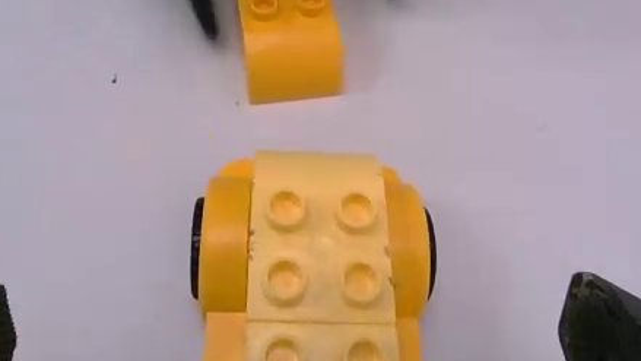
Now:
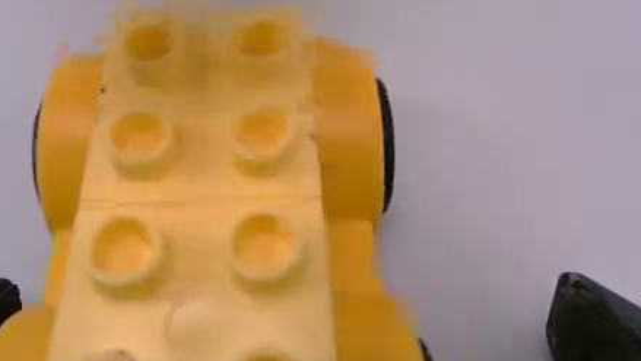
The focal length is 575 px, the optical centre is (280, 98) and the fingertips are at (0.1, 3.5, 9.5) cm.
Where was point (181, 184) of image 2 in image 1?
[311, 312]
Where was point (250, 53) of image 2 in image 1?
[348, 217]
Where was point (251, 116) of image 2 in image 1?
[353, 266]
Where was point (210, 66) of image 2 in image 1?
[323, 224]
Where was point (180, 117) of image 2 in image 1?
[307, 264]
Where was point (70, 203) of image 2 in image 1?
[227, 302]
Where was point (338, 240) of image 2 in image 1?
[402, 340]
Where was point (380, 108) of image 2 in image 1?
[428, 233]
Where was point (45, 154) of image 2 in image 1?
[206, 260]
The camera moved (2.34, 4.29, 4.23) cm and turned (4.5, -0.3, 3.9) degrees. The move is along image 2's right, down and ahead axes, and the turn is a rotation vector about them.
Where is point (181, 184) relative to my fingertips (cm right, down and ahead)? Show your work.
Same point in image 1: (311, 312)
Lens distortion: small
Corrected for the turn = (311, 312) rotated by (-4.5, 0.3, -3.9) degrees = (332, 362)
Disparity in y = 362 − 184 = 178 px
Pixels from centre = 362 − 98 = 264 px
Depth = (focal length × move down − pixels from centre × move ahead) ÷ disparity = (575 × 4.29 − 264 × 4.23) ÷ 178 = (2466.75 − 1116.72) ÷ 178 = 1350.03 ÷ 178 = 7.6 cm
Right of the camera = (x − centre x) × depth ÷ focal length = (181 − 280) × 7.6 ÷ 575 = -1.3 cm
Down from the camera = (y − centre y) × depth ÷ focal length = (184 − 98) × 7.6 ÷ 575 = 1.1 cm
From the fingertips = (right, down, depth) − fingertips = (-1.3, 1.1, 7.6) − (0.1, 3.5, 9.5) = (-1.4, -2.4, -1.9) cm
Between the fingers? no
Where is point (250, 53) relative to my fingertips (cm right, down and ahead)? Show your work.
Same point in image 1: (348, 217)
Lens distortion: small
Corrected for the turn = (348, 217) rotated by (-4.5, 0.3, -3.9) degrees = (362, 260)
Disparity in y = 260 − 53 = 207 px
Pixels from centre = 260 − 98 = 162 px
Depth = (focal length × move down − pixels from centre × move ahead) ÷ disparity = (575 × 4.29 − 162 × 4.23) ÷ 207 = (2466.75 − 685.26) ÷ 207 = 1781.49 ÷ 207 = 8.6 cm
Right of the camera = (x − centre x) × depth ÷ focal length = (250 − 280) × 8.6 ÷ 575 = -0.4 cm
Down from the camera = (y − centre y) × depth ÷ focal length = (53 − 98) × 8.6 ÷ 575 = -0.7 cm
From the fingertips = (right, down, depth) − fingertips = (-0.4, -0.7, 8.6) − (0.1, 3.5, 9.5) = (-0.5, -4.2, -0.9) cm
Between the fingers? no
